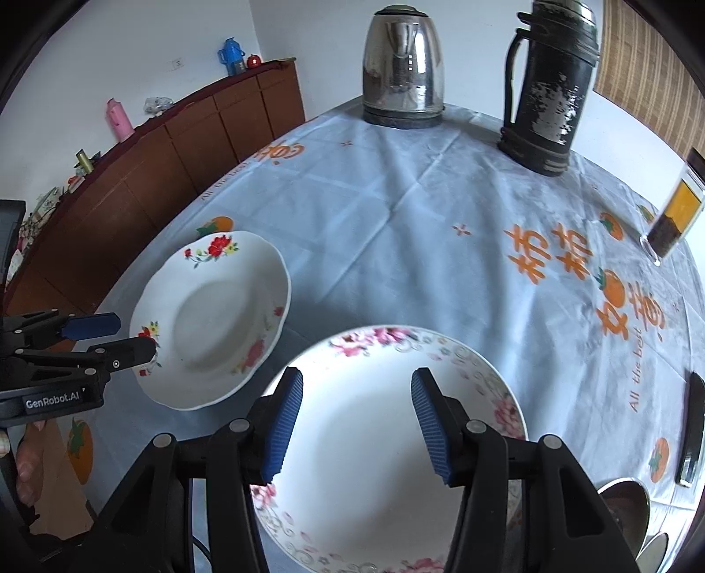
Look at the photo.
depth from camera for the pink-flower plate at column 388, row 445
approximately 6.5 in
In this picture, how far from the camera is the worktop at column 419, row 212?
approximately 11.1 in
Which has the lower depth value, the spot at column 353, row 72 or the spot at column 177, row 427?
the spot at column 177, row 427
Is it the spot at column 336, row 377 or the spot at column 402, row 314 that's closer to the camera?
the spot at column 336, row 377
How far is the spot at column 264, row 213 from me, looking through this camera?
approximately 12.0 in
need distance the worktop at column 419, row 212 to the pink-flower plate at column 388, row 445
approximately 9.2 in
